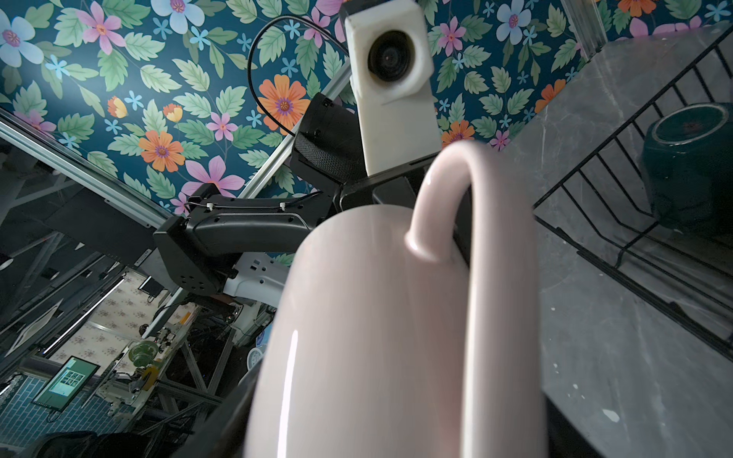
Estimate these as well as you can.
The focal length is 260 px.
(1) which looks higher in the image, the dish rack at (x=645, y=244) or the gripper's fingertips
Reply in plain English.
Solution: The dish rack at (x=645, y=244) is higher in the image.
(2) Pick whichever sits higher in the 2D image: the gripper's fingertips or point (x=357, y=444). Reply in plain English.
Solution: In the 2D image, the gripper's fingertips appear higher than point (x=357, y=444).
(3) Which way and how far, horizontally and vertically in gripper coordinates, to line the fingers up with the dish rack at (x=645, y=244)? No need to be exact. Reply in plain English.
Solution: Shift 335 millimeters to the right and 80 millimeters down.
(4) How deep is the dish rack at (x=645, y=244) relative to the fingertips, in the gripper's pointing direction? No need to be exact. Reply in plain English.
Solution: Roughly 219 millimeters.
